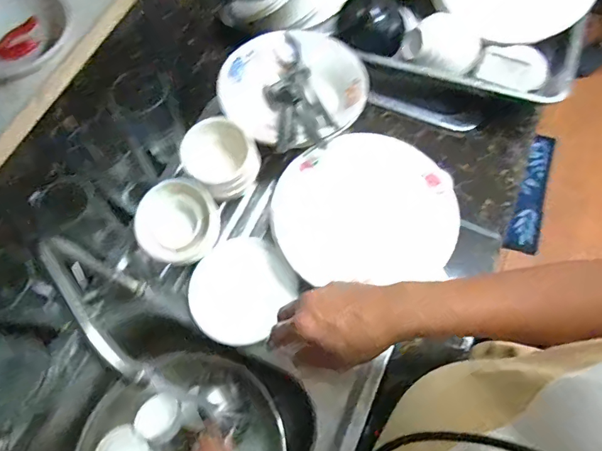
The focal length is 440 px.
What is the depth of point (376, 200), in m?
0.60
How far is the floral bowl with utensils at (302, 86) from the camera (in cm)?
67.2
